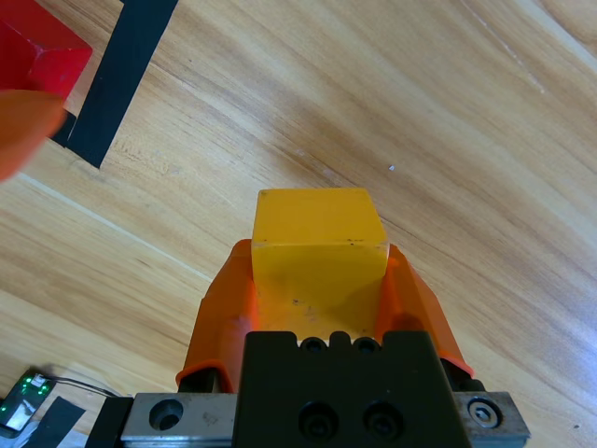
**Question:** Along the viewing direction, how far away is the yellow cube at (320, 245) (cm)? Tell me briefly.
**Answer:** The camera is 10.9 centimeters from the yellow cube at (320, 245).

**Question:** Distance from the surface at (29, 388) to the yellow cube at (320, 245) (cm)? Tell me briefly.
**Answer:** I'd say 28.4 centimeters.

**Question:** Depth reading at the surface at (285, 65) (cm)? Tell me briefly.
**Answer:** That's 17.7 centimeters.

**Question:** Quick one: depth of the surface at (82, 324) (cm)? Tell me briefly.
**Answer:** It's roughly 25.6 centimeters from the lens.

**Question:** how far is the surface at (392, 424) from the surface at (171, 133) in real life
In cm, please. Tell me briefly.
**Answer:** About 17.6 centimeters, straight-line.

